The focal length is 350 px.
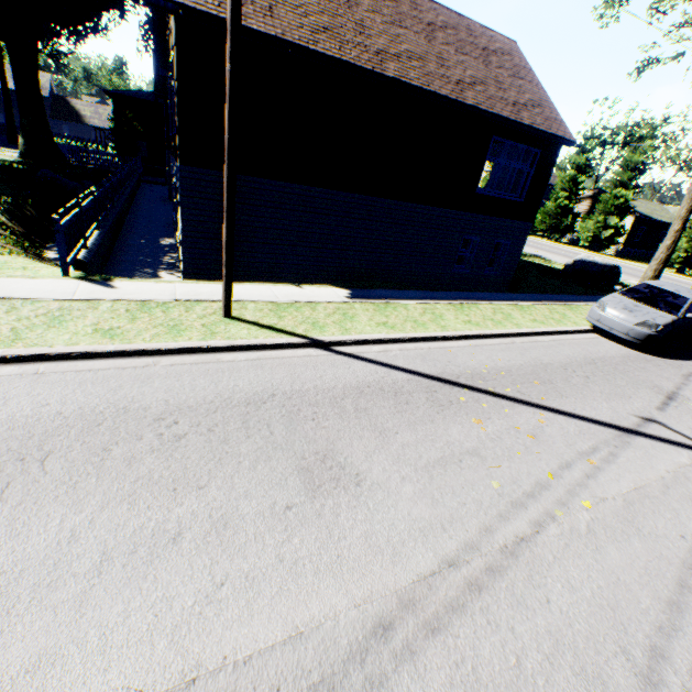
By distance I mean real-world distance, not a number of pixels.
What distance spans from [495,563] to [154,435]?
3.82 meters

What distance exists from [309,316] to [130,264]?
27.4 ft

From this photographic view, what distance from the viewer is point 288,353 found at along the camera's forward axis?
6365mm

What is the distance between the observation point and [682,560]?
3.69 metres

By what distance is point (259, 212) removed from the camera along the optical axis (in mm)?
11407

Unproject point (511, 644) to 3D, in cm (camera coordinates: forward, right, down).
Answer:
(272, 128, 231)

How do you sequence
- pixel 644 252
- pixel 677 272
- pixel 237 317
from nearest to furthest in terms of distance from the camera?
pixel 237 317, pixel 677 272, pixel 644 252

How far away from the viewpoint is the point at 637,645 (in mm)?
2864

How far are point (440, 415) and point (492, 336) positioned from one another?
440 centimetres

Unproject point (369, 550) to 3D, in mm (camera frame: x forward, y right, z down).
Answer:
(3220, 212, 1872)

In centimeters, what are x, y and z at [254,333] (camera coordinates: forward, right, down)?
(658, -170, -22)

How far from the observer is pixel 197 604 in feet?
8.57

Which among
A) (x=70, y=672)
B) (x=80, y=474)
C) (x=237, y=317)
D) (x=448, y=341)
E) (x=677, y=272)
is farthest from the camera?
(x=677, y=272)

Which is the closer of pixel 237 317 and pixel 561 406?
pixel 561 406

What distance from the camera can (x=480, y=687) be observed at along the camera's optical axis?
2.45 m

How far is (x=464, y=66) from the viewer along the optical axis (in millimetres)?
13675

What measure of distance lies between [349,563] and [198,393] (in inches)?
119

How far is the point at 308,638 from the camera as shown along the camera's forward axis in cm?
254

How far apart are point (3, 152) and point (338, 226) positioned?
34.2 meters

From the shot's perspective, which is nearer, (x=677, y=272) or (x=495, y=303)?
(x=495, y=303)

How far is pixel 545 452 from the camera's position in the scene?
16.3 feet

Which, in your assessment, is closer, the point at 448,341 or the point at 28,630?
the point at 28,630

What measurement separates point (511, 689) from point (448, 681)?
0.45 meters
